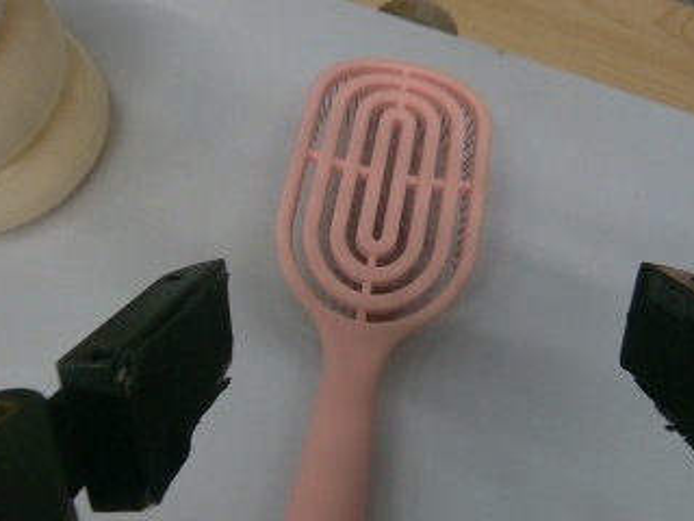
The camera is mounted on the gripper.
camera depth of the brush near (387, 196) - 18 centimetres.
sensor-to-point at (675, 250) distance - 20 centimetres.
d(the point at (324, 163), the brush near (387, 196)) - 3 centimetres.
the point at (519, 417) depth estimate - 18 centimetres.
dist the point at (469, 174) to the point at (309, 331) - 9 centimetres.
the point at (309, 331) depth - 19 centimetres.
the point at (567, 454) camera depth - 18 centimetres.
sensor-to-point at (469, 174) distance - 18 centimetres.
